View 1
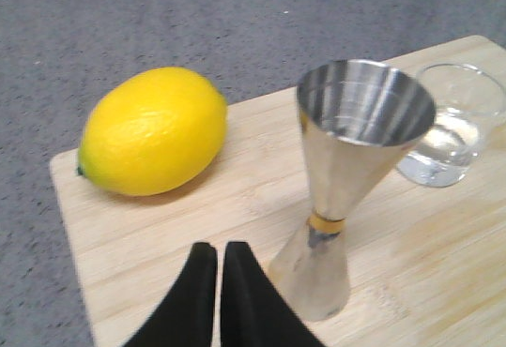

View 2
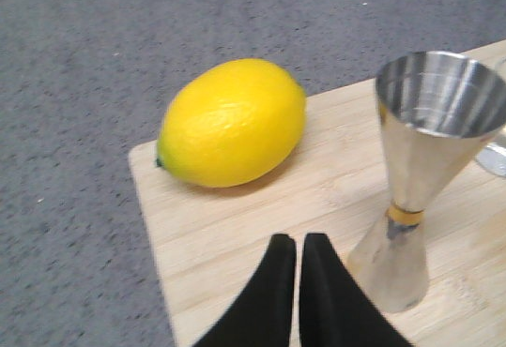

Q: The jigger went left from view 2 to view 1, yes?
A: Yes
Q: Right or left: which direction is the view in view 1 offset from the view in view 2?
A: Right
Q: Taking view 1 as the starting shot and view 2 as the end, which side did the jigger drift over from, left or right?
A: Left
